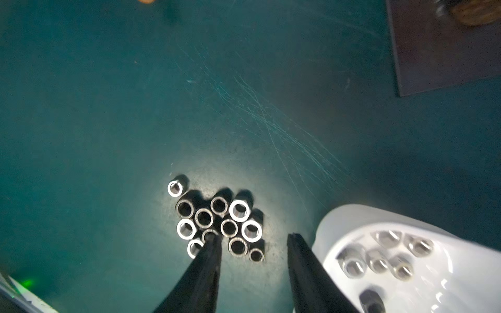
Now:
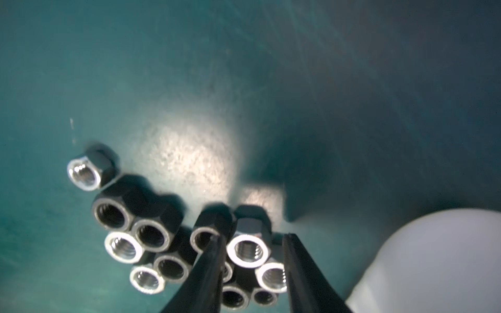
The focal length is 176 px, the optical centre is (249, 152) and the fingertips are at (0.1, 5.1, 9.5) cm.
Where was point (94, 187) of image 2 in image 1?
[178, 195]
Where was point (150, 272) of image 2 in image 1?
[198, 243]
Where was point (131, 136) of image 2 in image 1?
[197, 171]
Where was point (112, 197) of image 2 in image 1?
[187, 199]
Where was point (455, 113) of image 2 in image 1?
[335, 161]
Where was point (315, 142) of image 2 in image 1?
[280, 173]
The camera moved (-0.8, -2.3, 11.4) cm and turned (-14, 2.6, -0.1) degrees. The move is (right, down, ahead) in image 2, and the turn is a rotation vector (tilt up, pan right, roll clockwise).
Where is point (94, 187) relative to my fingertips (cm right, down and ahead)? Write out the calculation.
Match in image 1: (178, 195)
Lens distortion: small
With the camera's turn undone = (178, 195) rotated by (14, -2.6, 0.1) degrees = (171, 151)
Shift in x = 171 - 94 = 77 px
Pixels from centre = 171 - 249 = -78 px
Depth = (focal length · move right - pixels from centre · move ahead) / shift = (176 · (-0.8) - (-78) · 11.4) / 77 = (-140.8 - (-889.2)) / 77 = 748.4 / 77 = 9.7 cm
Right of the camera = (x - centre x) · depth / focal length = (94 - 249) · 9.7 / 176 = -8.5 cm
Down from the camera = (y - centre y) · depth / focal length = (187 - 152) · 9.7 / 176 = 1.9 cm
Offset = (right, down, depth) - fingertips = (-8.5, 1.9, 9.7) - (0.1, 5.1, 9.5) = (-8.6, -3.2, 0.2) cm
Between the fingers? no
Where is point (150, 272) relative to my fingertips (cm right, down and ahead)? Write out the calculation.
Match in image 1: (198, 243)
Lens distortion: small
With the camera's turn undone = (198, 243) rotated by (14, -2.6, 0.1) degrees = (194, 194)
Shift in y = 194 - 272 = -78 px
Pixels from centre = 194 - 152 = 42 px
Depth = (focal length · move down - pixels from centre · move ahead) / shift = (176 · (-2.3) - 42 · 11.4) / (-78) = (-404.8 - 478.8) / (-78) = -883.6 / (-78) = 11.3 cm
Right of the camera ≈ -6.4 cm
Down from the camera ≈ 7.2 cm
Offset = (right, down, depth) - fingertips = (-6.4, 7.2, 11.3) - (0.1, 5.1, 9.5) = (-6.5, 2.1, 1.8) cm
Between the fingers? no
